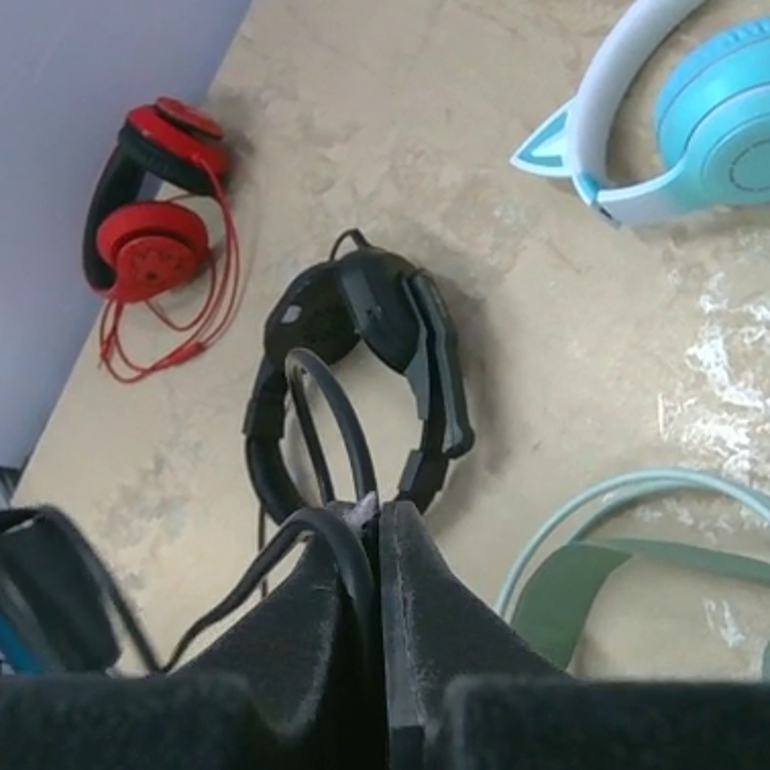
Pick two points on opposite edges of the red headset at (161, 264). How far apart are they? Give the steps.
Actual size ≈ 20.7 cm
Endpoints: (145, 104), (171, 365)
Size in pixels = √((171 − 145)² + (365 − 104)²) = 262 px
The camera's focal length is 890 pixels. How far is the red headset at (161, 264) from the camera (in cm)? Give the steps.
Depth = focal length × actual size ÷ size in pixels = 890 × 20.7 ÷ 262 = 70.3 cm
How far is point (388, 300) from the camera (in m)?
0.513
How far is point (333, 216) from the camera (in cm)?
64.9
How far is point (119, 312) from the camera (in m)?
0.815
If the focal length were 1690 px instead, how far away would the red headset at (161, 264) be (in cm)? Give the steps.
Depth = focal length × actual size ÷ size in pixels = 1690 × 20.7 ÷ 262 = 133.5 cm
